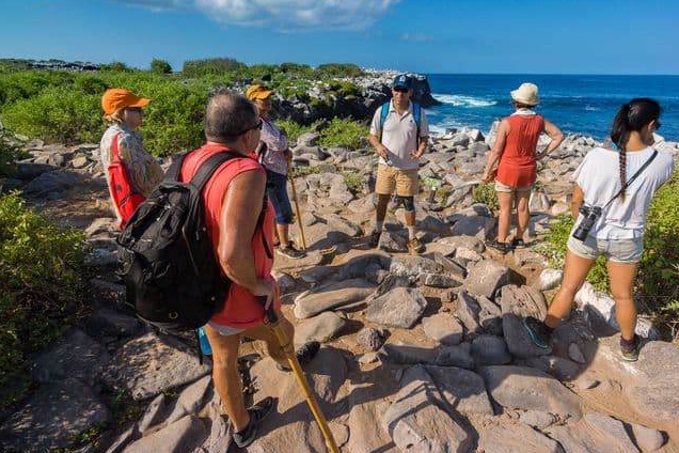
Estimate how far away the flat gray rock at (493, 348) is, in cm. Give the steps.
Endpoints: (471, 354), (510, 354)
True size: about 35.6 cm
Size in the image = 510 - 471 = 39 px
Focal length: about 390 px
Depth = focal length * true size / size in the image = 390 * 35.6 / 39 = 356.0 cm
